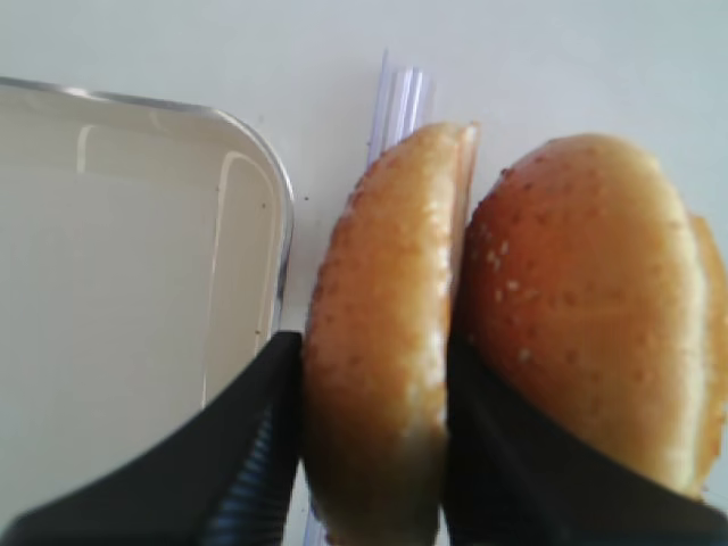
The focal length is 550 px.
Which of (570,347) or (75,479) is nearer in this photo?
(570,347)

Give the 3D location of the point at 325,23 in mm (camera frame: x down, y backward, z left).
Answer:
(-69, -167, 12)

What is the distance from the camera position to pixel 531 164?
109 mm

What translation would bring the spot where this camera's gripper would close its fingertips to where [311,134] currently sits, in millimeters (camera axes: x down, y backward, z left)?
(-63, -51, 17)

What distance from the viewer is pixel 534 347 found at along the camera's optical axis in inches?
3.52

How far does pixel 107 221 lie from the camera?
0.186 m

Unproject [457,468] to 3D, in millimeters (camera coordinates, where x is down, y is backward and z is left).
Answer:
(35, -91, -15)

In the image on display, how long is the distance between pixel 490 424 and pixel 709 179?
123mm

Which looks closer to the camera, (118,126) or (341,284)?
(341,284)

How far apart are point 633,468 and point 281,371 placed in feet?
0.186

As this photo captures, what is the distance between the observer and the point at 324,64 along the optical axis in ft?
0.554

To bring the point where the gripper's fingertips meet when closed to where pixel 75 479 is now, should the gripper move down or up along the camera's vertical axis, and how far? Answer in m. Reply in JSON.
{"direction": "down", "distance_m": 0.057}

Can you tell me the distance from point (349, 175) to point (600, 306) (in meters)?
0.105

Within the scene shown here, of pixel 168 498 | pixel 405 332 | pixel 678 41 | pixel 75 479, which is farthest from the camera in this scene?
pixel 75 479

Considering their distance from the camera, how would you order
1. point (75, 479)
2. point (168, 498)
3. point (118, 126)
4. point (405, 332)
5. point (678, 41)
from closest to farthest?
1. point (168, 498)
2. point (405, 332)
3. point (678, 41)
4. point (118, 126)
5. point (75, 479)

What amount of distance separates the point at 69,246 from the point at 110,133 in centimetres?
4.1

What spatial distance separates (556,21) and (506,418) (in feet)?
0.405

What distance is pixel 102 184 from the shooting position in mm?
184

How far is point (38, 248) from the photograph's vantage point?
0.623 ft

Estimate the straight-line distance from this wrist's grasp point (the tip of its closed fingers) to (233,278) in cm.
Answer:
7.8

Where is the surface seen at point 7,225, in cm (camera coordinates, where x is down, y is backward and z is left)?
(-1.0, -19.0, 12.2)

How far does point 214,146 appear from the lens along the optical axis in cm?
17.7

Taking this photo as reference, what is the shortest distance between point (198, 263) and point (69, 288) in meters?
0.047

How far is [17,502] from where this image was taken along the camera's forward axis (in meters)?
0.210

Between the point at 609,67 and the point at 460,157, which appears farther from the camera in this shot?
the point at 609,67

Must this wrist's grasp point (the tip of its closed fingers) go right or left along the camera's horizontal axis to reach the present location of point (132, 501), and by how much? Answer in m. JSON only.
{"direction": "left", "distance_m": 0.025}

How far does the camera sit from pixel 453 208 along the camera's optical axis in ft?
0.299
